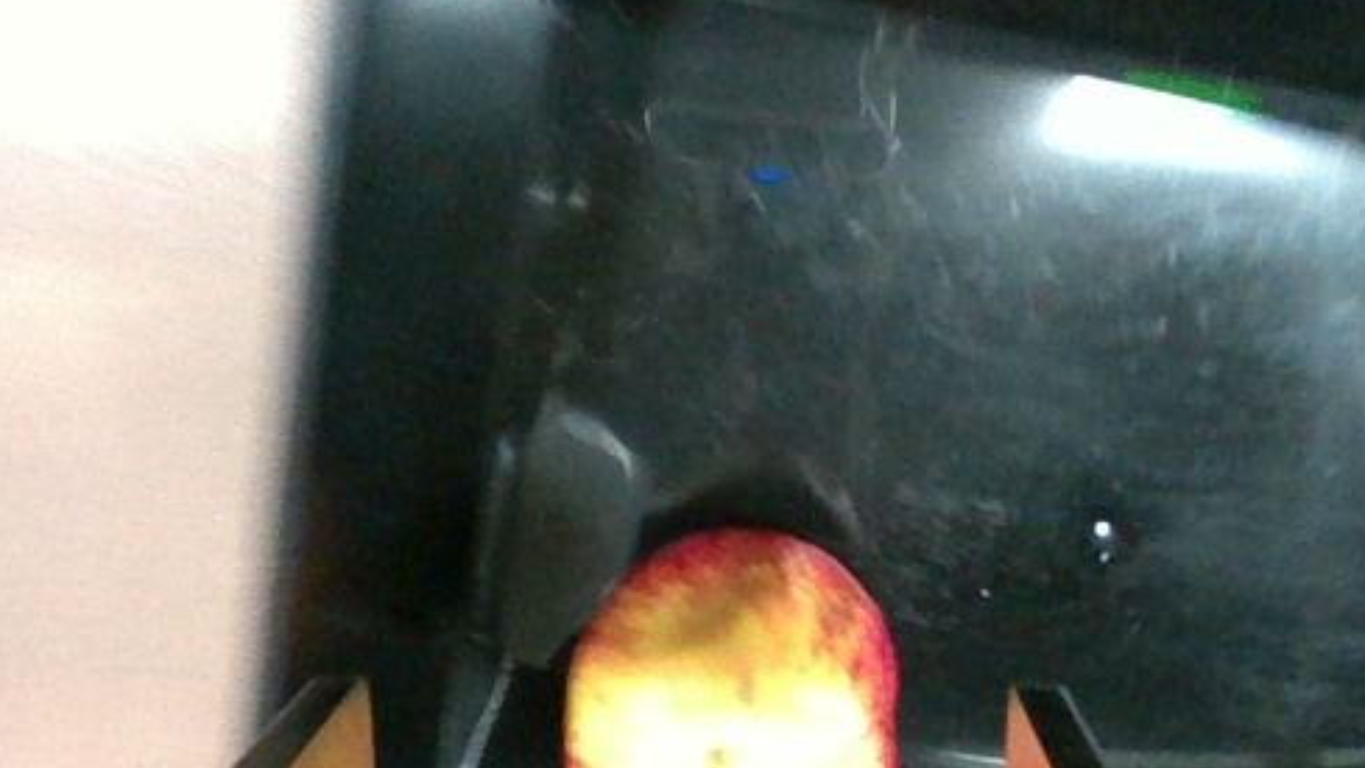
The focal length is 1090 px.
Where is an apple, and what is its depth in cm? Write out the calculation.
Location: (732, 730)
Endpoints: (565, 727), (897, 727)
Size in pixels = 897 - 565 = 332 px
Actual size ≈ 6.5 cm
Distance = focal length · actual size / size in pixels = 1090 · 6.5 / 332 = 21.3 cm
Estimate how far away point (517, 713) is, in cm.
27.4
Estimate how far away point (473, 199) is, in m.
0.221
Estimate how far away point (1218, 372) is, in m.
0.252
